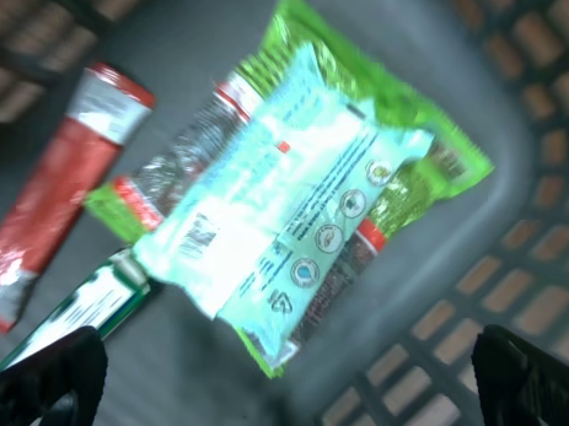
Approach-axis distance from fingertips to the green packet at (98, 305), please. 81mm
Determine the left-right offset of the green packet at (98, 305) from the fingertips. 93mm left
